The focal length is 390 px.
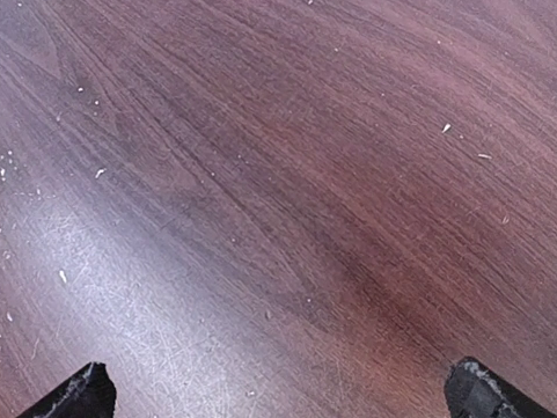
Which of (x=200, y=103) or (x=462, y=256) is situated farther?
(x=200, y=103)

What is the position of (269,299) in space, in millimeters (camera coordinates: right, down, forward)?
(-4, 43, 185)

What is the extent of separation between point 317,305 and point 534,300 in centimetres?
10.5

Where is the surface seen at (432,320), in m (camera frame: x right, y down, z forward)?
(0.070, 0.052, 0.166)

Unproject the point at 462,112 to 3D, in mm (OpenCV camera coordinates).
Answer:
(92, -46, 177)

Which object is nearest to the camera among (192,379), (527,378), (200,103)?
(527,378)

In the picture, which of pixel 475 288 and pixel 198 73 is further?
pixel 198 73

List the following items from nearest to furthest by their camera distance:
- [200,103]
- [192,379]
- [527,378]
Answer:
[527,378], [192,379], [200,103]

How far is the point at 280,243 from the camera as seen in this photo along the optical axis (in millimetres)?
188

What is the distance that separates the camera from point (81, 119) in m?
0.231

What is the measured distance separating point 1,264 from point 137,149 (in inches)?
5.47

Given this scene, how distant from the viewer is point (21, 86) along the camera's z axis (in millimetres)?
255

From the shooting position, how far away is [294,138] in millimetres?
195

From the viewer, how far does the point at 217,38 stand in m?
0.216

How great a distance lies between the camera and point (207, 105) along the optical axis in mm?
209

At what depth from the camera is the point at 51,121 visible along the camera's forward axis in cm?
23.8

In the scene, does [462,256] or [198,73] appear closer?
[462,256]

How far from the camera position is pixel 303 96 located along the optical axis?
7.76 inches

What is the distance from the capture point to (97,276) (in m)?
0.210

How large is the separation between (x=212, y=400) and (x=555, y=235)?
18.8 cm

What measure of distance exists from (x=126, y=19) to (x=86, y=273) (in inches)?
6.80

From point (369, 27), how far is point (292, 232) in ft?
0.388

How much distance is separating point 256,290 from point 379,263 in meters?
0.060
